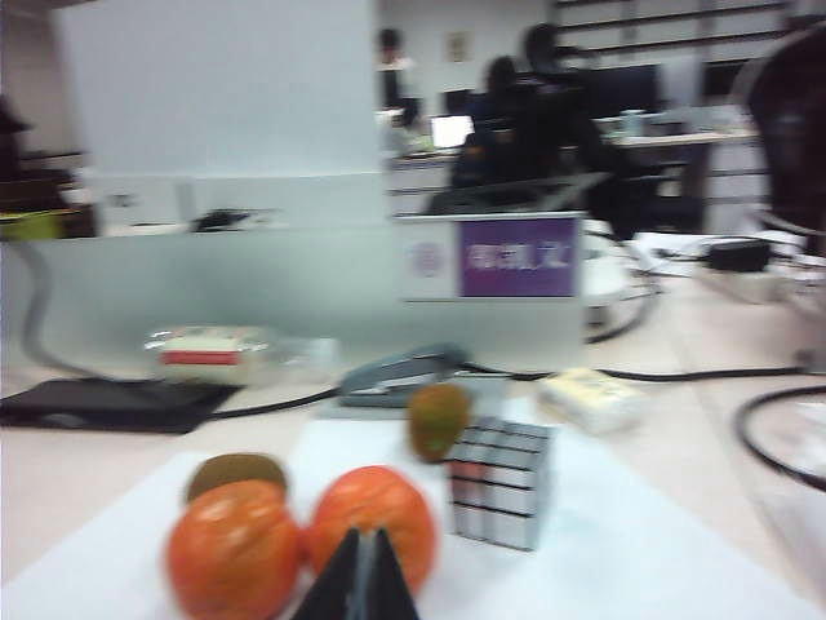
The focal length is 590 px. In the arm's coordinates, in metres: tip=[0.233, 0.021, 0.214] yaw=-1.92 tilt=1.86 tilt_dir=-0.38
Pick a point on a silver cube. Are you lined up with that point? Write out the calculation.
Silver cube: pixel (503, 481)
Going straight down, the gripper lands: below the picture
Offset right in the picture ~ 0.045 m
Offset up in the picture ~ 0.242 m
Picture right, in the arm's axes = (cos(yaw), sin(yaw)) = (cos(-1.92), sin(-1.92)) = (-0.342, -0.940)
Picture up, in the arm's axes = (-sin(yaw), cos(yaw)) = (0.940, -0.342)
Move = offset right * picture right + offset up * picture up = 0.045 * (-0.342, -0.940) + 0.242 * (0.940, -0.342) = (0.212, -0.125) m
New position = tip + move = (0.233, 0.021) + (0.212, -0.125) = (0.445, -0.104) m
Length of the move = sqrt(0.212**2 + (-0.125)**2) = 0.246 m
Lined up (within 0.02 m)? 0.246 >= 0.02, so no
